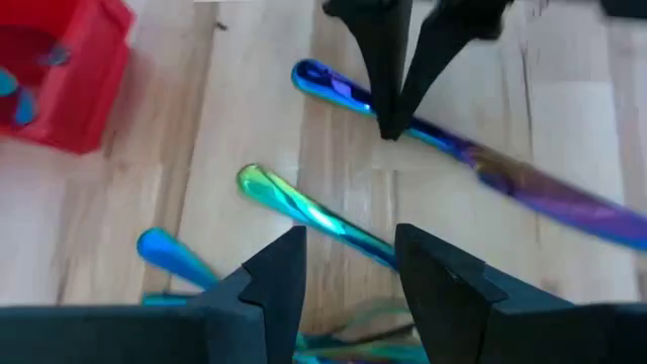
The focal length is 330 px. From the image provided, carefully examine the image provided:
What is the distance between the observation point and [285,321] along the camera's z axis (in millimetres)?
71

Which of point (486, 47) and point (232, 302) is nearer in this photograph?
point (232, 302)

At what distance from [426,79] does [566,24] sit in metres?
0.110

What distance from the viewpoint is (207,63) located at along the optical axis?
8.81 inches

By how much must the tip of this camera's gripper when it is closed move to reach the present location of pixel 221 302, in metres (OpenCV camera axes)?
(-0.028, 0.002, -0.052)

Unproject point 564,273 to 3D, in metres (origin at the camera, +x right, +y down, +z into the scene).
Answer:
(0.127, 0.047, 0.173)

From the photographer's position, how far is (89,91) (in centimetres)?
18.6

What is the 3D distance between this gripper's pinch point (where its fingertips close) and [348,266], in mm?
79

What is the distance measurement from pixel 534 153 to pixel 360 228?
11.0cm

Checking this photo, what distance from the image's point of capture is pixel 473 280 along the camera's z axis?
0.218ft

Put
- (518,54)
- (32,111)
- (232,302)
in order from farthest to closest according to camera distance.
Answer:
(518,54) > (32,111) > (232,302)

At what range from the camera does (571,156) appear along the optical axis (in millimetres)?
186

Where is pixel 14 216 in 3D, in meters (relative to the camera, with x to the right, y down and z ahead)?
(-0.205, 0.021, 0.213)

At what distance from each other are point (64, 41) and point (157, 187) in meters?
0.091

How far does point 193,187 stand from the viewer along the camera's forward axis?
204mm

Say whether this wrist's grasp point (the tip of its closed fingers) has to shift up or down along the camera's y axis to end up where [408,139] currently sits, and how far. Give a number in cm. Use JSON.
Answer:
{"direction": "up", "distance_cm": 4.7}

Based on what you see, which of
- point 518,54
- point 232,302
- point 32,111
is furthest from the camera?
point 518,54

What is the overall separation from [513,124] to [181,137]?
207mm

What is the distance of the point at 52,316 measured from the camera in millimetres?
33

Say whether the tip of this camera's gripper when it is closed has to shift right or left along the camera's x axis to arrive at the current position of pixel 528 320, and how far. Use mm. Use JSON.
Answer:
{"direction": "right", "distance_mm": 20}

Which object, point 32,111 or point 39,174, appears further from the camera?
point 39,174

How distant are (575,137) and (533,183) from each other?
0.039 m

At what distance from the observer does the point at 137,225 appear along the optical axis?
0.664ft

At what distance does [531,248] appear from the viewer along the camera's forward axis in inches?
6.97

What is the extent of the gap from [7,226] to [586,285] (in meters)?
0.349

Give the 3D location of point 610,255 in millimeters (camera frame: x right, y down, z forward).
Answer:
(151, 37, 172)
